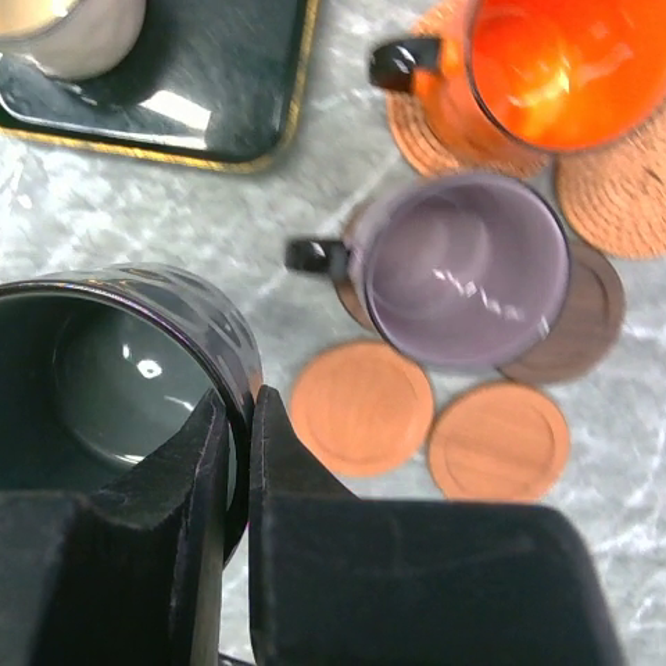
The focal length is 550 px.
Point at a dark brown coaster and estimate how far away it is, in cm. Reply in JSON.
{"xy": [579, 326], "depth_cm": 32.8}
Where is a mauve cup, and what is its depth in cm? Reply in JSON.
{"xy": [454, 271], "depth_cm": 31.5}
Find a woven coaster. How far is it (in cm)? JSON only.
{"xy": [433, 132], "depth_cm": 30.1}
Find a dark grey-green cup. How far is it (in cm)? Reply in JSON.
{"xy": [45, 403], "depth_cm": 18.2}
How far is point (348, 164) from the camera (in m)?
0.315
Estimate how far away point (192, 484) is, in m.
0.081
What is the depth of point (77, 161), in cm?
31.7
